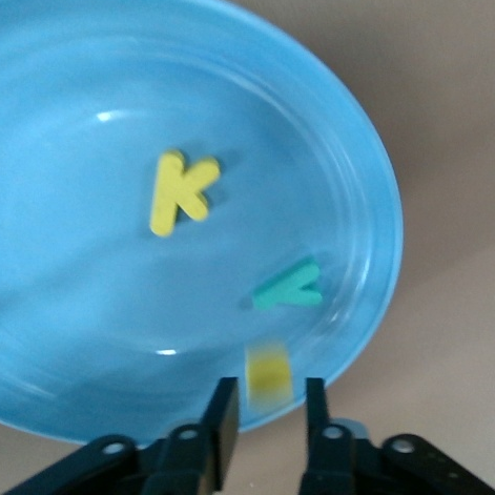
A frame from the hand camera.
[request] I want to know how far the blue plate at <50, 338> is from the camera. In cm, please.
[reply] I'd estimate 17.9 cm.
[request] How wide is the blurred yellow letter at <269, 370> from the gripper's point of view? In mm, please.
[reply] About 22 mm.
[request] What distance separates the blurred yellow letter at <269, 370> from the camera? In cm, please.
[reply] 19.7 cm.
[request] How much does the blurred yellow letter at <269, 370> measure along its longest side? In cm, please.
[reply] close to 3.2 cm
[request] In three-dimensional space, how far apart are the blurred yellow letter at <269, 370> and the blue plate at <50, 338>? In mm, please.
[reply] About 99 mm, straight-line.
